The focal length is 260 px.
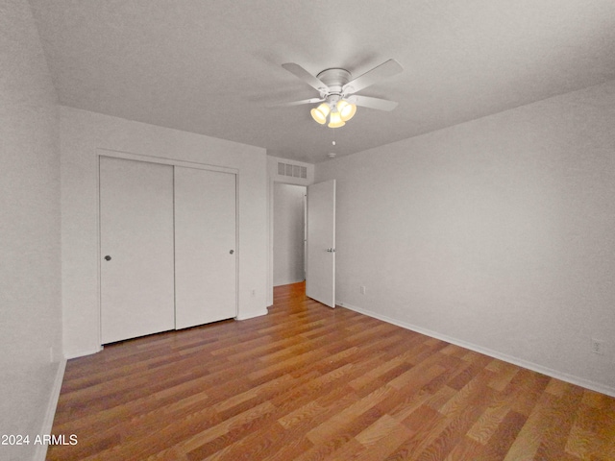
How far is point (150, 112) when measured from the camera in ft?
8.83

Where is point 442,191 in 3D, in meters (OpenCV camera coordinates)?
(1.60, -0.46, 3.12)

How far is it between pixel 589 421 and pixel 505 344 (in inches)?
33.0

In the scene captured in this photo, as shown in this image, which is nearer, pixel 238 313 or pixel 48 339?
pixel 48 339

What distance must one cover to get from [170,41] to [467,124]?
290cm

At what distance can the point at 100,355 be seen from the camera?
2.67 metres

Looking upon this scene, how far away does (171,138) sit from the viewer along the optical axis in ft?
10.4

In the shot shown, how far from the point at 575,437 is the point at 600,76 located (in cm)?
258

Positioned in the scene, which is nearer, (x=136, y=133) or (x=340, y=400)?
(x=340, y=400)

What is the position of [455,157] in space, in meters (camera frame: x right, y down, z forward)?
(1.69, -0.83, 3.00)

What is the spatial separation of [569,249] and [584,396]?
117 cm

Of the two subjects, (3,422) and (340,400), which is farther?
(340,400)

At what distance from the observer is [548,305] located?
2.39m

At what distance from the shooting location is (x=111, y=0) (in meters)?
1.34

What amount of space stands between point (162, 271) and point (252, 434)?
2.20m

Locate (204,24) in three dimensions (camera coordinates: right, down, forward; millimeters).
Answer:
(-594, -1184, 1512)

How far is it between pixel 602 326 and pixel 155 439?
3414 mm

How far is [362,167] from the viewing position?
4.03 meters

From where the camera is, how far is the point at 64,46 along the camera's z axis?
1.69m

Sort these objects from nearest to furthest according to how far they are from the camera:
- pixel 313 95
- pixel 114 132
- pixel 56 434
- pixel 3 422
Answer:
1. pixel 3 422
2. pixel 56 434
3. pixel 313 95
4. pixel 114 132

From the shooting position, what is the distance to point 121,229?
2910mm

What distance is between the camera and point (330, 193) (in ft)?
13.9

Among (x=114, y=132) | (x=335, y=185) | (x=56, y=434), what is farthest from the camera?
(x=335, y=185)
